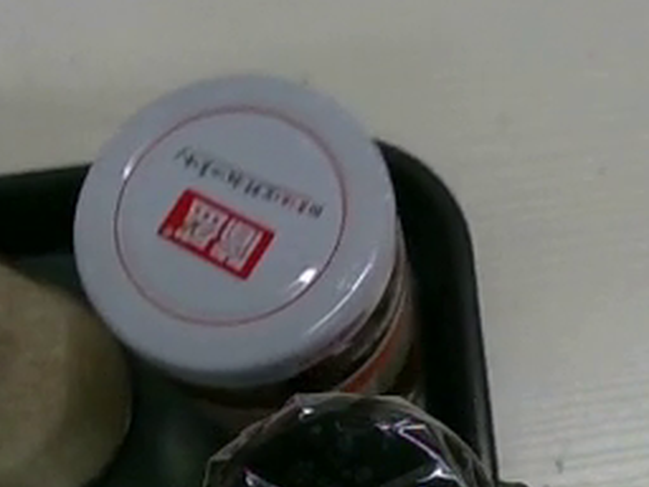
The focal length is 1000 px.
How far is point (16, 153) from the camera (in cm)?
30.8
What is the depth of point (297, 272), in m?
0.184
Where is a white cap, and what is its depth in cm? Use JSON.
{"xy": [237, 214], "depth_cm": 18.8}
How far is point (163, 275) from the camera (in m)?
0.187
